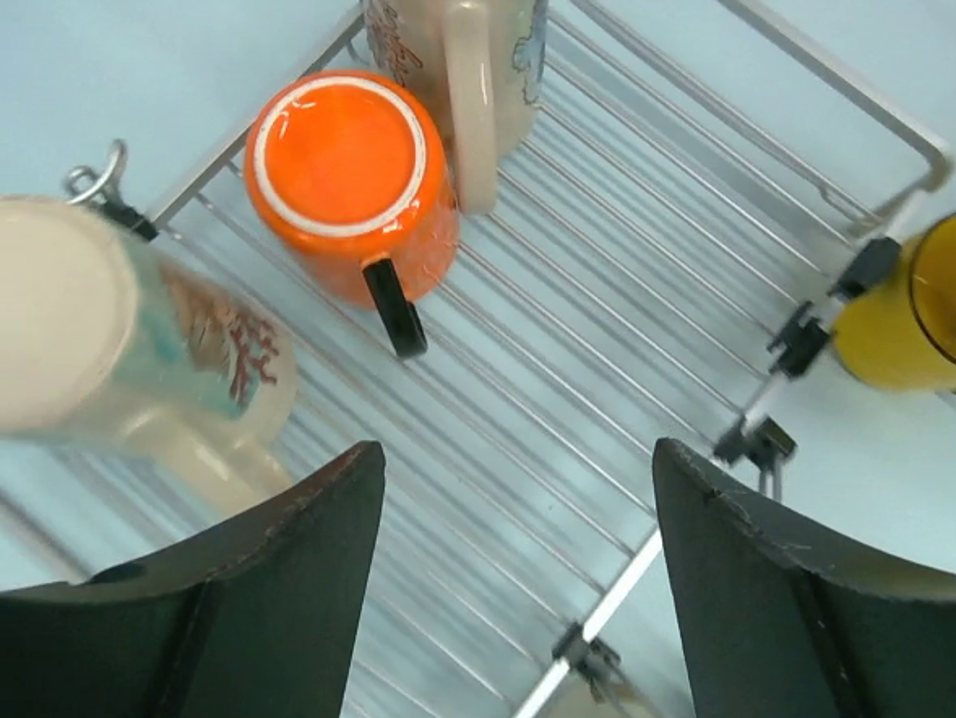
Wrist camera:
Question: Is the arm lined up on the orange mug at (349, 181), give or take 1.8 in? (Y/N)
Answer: N

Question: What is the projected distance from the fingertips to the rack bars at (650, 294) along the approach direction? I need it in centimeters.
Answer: Roughly 20.8 cm.

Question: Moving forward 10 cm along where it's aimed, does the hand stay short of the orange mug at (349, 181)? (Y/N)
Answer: Y

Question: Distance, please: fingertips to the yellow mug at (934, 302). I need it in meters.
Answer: 0.294 m.

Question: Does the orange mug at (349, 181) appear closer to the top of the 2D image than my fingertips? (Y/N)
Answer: Y.

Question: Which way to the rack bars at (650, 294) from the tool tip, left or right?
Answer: Right, no doubt.

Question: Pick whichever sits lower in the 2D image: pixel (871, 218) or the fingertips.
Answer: The fingertips are lower in the 2D image.

